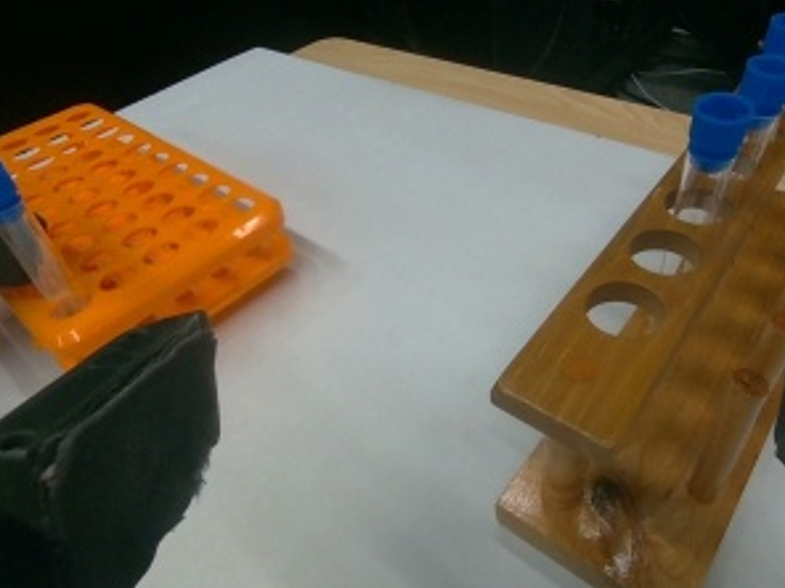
- the orange rack at [165, 231] depth from viewpoint: 28.8 centimeters
- the blue cap at [725, 109] camera range: 17.1 centimeters
- the blue cap at [725, 109] width, estimated: 1.4 centimeters
- length of the blue cap at [725, 109]: 2.2 centimeters
